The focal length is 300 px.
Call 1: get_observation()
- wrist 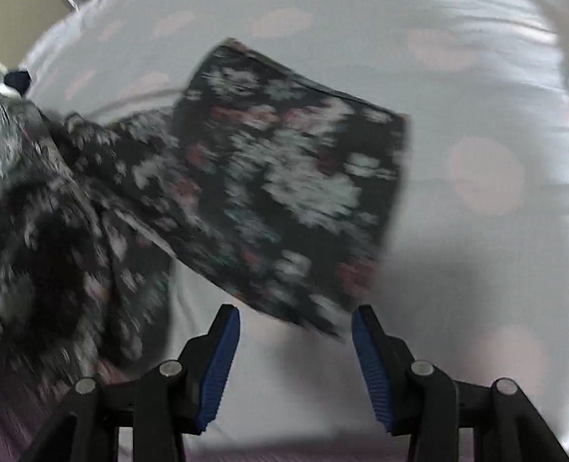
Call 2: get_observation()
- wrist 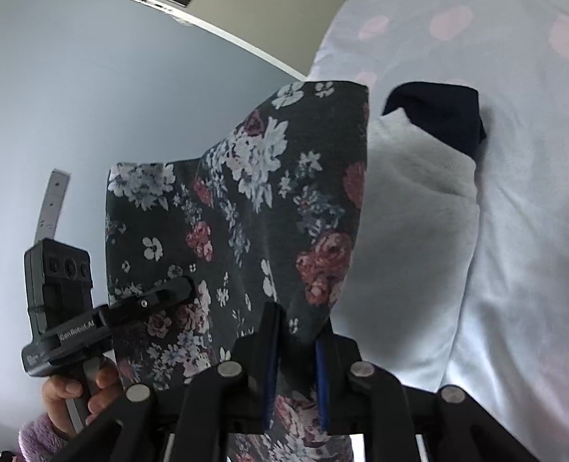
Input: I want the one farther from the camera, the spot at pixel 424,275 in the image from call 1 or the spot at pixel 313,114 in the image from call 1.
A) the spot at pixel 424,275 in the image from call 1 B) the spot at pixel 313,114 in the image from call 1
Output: B)
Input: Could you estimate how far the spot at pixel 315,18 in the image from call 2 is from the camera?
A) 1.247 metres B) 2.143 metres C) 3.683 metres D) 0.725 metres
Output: A)
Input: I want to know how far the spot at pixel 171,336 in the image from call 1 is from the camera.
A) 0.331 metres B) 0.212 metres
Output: B)
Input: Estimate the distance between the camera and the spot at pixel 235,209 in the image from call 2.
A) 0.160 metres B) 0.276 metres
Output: A)
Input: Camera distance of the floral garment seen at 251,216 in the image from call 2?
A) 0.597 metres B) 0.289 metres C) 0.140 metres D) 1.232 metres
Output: C)
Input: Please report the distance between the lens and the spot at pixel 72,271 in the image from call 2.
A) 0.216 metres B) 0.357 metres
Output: A)
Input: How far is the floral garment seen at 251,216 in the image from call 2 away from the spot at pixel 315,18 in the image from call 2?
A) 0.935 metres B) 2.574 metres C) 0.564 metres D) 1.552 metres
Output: D)
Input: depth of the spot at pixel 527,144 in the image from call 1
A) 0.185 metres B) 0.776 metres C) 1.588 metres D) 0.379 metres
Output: A)
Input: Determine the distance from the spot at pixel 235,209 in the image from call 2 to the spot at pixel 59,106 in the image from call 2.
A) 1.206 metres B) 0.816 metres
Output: A)
